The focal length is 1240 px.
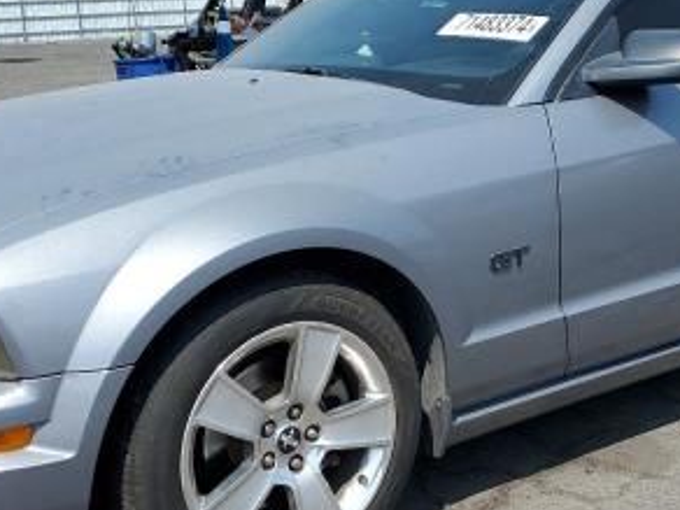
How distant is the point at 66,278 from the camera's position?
2490 mm

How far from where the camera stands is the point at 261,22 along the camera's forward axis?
1760 centimetres

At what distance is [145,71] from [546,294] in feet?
29.4

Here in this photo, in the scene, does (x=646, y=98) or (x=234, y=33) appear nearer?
(x=646, y=98)

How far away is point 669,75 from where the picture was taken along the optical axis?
3155 mm

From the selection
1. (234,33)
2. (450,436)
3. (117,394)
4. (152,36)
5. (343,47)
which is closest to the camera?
(117,394)

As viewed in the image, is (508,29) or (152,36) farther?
(152,36)

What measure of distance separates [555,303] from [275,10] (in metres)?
15.6

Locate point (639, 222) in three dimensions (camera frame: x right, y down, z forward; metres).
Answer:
(0.80, -0.09, 3.30)

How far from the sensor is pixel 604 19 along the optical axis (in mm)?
3393

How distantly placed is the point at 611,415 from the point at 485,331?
1.05 m

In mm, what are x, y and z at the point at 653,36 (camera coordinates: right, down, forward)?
(818, -571, 3216)

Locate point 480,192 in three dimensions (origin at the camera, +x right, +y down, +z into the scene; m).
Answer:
(0.34, -0.15, 3.01)

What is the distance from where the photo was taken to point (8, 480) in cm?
248

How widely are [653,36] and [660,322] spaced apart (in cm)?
79

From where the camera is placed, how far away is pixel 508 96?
10.5 feet

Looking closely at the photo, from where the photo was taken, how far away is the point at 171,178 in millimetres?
2744

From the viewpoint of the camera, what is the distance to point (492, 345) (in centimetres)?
309

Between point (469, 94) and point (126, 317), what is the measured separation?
1.18 metres

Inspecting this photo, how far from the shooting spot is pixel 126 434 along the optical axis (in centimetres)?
261

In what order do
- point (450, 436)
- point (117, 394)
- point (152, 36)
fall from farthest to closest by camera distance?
1. point (152, 36)
2. point (450, 436)
3. point (117, 394)

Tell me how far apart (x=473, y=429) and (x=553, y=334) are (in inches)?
12.6
